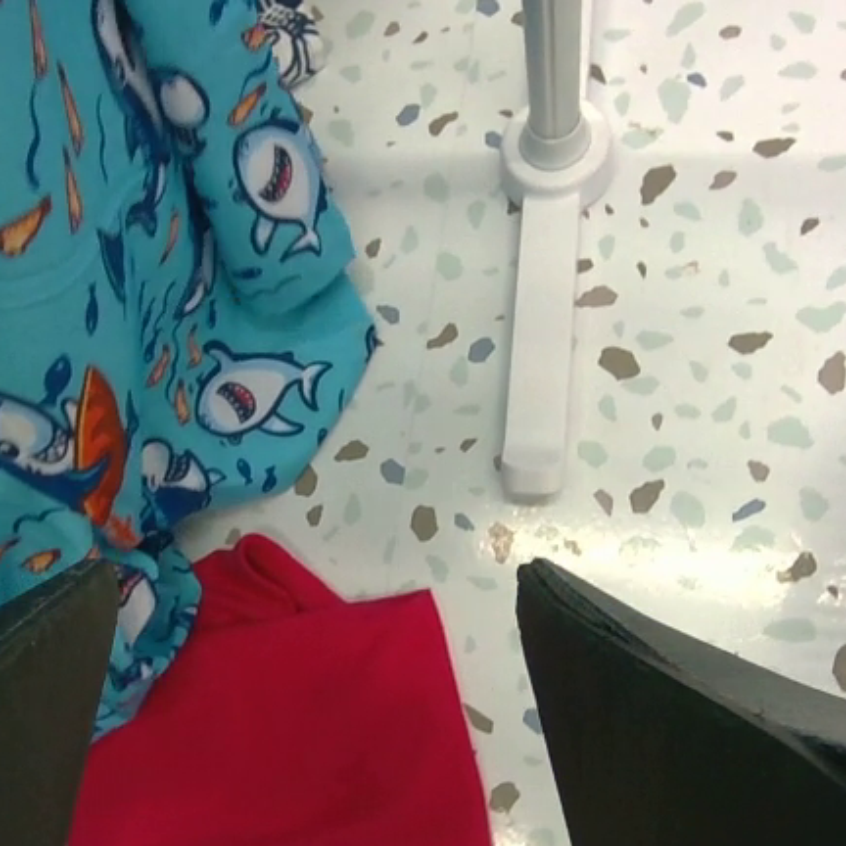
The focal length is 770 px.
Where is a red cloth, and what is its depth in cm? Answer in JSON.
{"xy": [288, 794], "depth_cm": 38.7}
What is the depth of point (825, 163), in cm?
38.8
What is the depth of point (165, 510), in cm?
39.1
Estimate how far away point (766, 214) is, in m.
0.39
